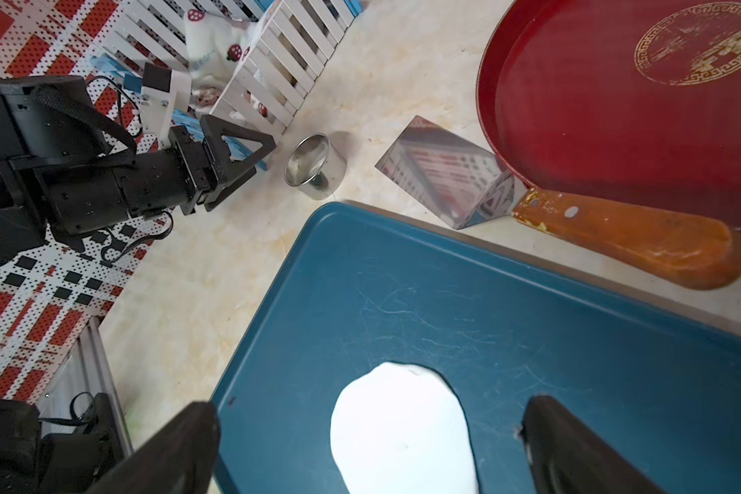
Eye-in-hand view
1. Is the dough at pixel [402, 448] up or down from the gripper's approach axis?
down
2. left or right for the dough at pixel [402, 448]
right
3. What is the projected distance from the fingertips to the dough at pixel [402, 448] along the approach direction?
about 3.4 in
